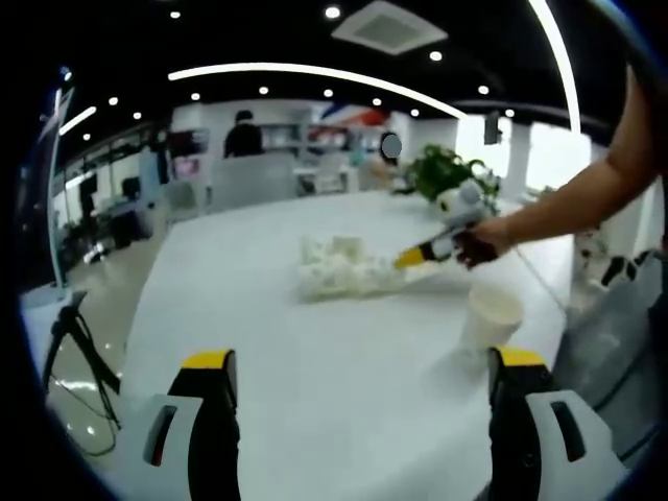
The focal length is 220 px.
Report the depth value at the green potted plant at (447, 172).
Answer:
About 0.729m.
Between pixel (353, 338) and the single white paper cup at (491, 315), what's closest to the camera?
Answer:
The single white paper cup at (491, 315).
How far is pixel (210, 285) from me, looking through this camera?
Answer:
About 0.384m.
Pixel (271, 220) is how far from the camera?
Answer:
About 0.784m.
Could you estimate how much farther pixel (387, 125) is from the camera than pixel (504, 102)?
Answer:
About 2.450m.
